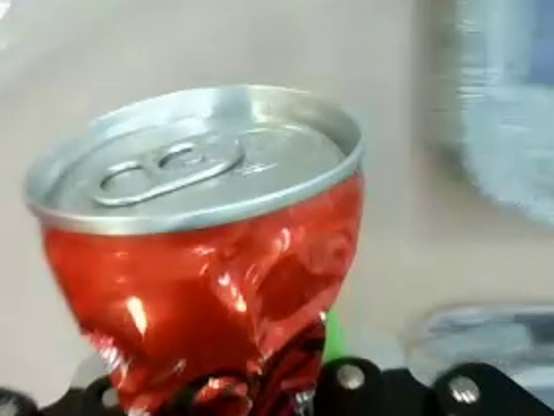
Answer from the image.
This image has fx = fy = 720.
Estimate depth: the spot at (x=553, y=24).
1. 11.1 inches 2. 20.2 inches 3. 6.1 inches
1. 11.1 inches
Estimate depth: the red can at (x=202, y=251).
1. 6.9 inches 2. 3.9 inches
2. 3.9 inches
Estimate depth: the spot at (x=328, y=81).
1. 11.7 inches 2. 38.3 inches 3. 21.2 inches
1. 11.7 inches
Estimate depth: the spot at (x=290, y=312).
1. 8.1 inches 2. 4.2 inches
2. 4.2 inches
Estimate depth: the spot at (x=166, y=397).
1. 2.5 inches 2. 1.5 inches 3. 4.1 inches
3. 4.1 inches
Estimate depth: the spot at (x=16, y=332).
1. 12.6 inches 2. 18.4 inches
1. 12.6 inches
